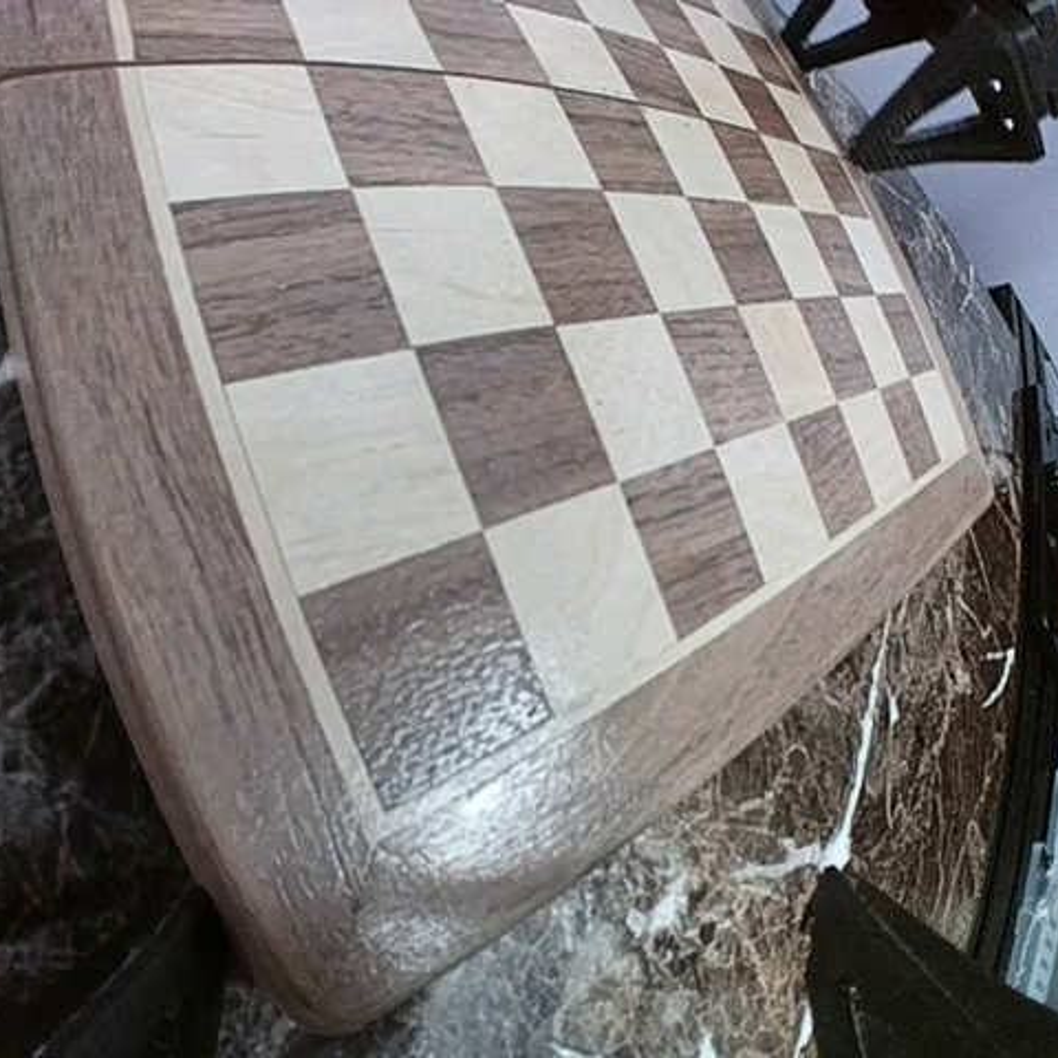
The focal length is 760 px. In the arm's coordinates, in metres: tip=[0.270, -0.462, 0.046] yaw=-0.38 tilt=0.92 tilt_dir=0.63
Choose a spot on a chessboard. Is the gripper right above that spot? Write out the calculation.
Chessboard: pixel (497, 406)
Going straight down, the gripper lands at: (462, 918)
Offset right in the image ≈ 0.006 m
Offset up in the image ≈ 0.083 m
Image right, in the arm's axes = (cos(yaw), sin(yaw)) = (cos(-0.38), sin(-0.38)) = (0.929, -0.371)
Image up, in the arm's axes = (-sin(yaw), cos(yaw)) = (0.371, 0.929)
Move = offset right × image right + offset up × image up = 0.006 × (0.929, -0.371) + 0.083 × (0.371, 0.929) = (0.036, 0.075) m
Target = tip + move = (0.270, -0.462) + (0.036, 0.075) = (0.306, -0.387) m
Length of the move = √(0.036² + 0.075²) = 0.083 m
Lined up (within 0.02 m)? 0.083 ≥ 0.02, so no
